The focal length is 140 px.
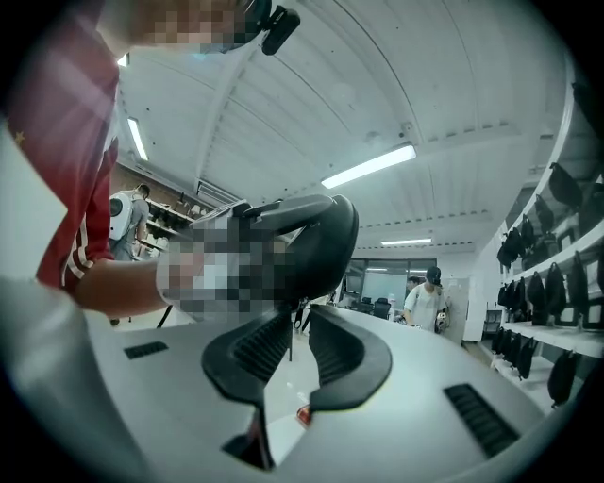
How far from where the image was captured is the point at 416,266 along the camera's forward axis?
3.701 m

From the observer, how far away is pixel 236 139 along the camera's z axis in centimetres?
183.4

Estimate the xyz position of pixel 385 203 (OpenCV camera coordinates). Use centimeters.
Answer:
(162.9, -64.0, 248.0)

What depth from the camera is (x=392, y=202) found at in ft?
7.834

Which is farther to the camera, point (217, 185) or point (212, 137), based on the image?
point (217, 185)

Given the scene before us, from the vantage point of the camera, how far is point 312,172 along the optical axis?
7.357 ft

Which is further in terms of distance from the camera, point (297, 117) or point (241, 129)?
point (241, 129)

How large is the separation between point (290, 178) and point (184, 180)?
3.039 m

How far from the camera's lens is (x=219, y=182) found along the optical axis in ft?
10.121

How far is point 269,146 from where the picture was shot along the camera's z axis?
6.271 feet

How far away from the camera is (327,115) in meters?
1.299

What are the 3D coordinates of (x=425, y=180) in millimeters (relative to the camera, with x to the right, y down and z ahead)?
(1871, -842, 1664)

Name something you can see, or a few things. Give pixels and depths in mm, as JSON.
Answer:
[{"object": "case", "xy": [316, 244], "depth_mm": 131}, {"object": "thin dark strip", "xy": [291, 354], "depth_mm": 1741}]

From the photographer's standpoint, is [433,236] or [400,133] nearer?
[400,133]

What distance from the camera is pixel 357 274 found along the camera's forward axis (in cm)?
474.6

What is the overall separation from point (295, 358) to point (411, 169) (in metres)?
3.258

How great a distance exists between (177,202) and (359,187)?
4079 mm

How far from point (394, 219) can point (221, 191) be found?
4221 millimetres
